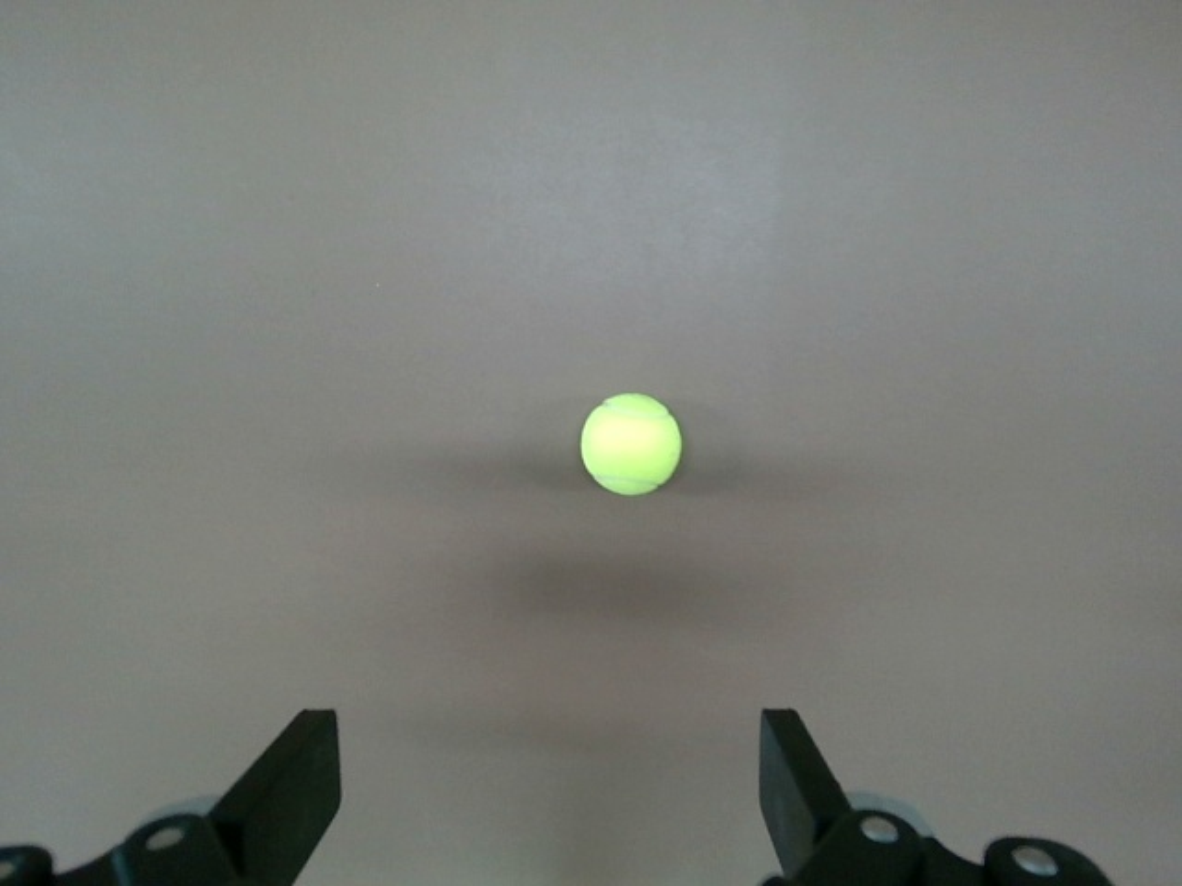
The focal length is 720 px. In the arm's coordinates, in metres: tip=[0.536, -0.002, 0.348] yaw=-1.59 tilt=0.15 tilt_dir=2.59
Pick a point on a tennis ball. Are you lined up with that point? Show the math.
Tennis ball: at (632, 443)
Where the gripper would land: (616, 446)
Offset right in the image ≈ 0.010 m
Offset up in the image ≈ 0.002 m
Image right, in the arm's axes = (cos(yaw), sin(yaw)) = (cos(-1.59), sin(-1.59)) = (-0.019, -1.000)
Image up, in the arm's axes = (-sin(yaw), cos(yaw)) = (1.000, -0.019)
Move = offset right × image right + offset up × image up = 0.010 × (-0.019, -1.000) + 0.002 × (1.000, -0.019) = (0.002, -0.010) m
Target = tip + move = (0.536, -0.002) + (0.002, -0.010) = (0.538, -0.012) m
Distance to move = √(0.002² + (-0.010)²) = 0.010 m
Lined up (within 0.02 m)? 0.010 < 0.02, so yes
